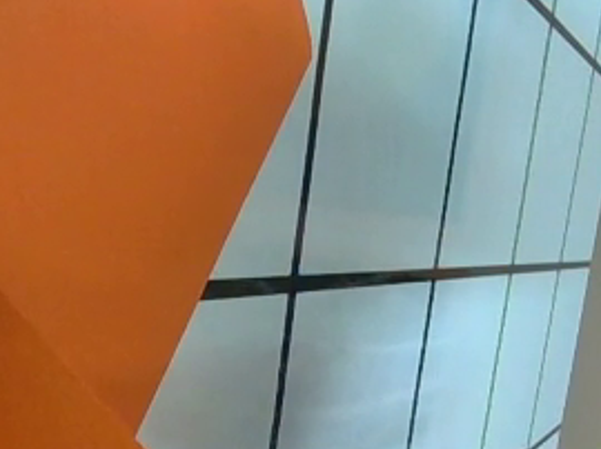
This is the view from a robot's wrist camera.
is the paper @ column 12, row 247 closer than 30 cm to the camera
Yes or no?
yes

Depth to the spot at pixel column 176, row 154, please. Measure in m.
0.154

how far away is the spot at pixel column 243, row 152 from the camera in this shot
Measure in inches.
6.9

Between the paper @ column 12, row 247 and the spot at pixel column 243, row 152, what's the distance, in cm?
6.4

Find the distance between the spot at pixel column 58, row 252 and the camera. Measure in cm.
13.0

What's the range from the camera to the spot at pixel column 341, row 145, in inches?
8.5

